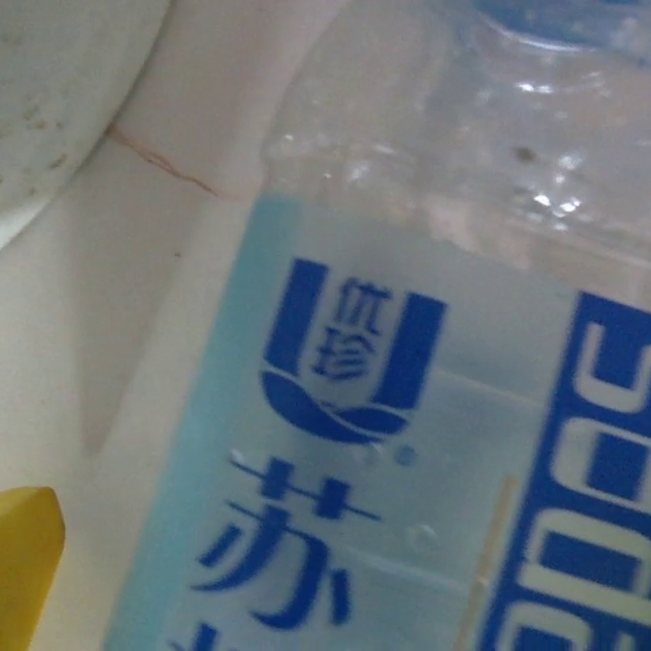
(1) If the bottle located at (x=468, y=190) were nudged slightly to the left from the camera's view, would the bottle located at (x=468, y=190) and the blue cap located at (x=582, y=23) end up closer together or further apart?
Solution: further apart
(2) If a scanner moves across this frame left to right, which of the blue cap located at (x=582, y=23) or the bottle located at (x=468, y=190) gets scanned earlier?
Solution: the bottle
